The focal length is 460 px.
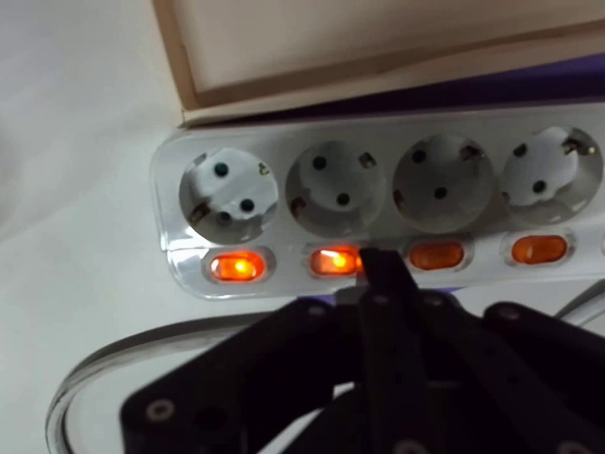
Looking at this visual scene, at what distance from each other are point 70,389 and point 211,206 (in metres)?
0.140

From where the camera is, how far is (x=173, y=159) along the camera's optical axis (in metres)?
0.178

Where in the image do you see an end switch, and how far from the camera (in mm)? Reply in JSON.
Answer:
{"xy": [237, 267], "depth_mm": 194}

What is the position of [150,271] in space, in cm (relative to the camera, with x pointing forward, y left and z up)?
(23.6, 7.8, -2.3)

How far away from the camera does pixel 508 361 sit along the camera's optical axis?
95 mm

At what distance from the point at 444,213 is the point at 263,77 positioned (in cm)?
9.7

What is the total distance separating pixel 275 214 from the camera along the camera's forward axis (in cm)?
18.7

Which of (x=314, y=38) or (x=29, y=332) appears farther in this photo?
(x=29, y=332)

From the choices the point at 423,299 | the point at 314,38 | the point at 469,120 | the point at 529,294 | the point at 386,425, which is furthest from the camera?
the point at 529,294

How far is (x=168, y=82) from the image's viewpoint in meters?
0.181

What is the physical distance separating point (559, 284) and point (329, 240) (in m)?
0.132

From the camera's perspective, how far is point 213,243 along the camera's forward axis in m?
0.189

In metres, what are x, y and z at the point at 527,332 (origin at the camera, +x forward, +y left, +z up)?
(0.114, -0.055, -0.026)

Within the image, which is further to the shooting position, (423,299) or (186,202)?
(186,202)

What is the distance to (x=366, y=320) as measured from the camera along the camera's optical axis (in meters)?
0.117

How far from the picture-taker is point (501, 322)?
0.389 feet

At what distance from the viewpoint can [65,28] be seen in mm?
200

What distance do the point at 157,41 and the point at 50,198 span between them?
98 mm
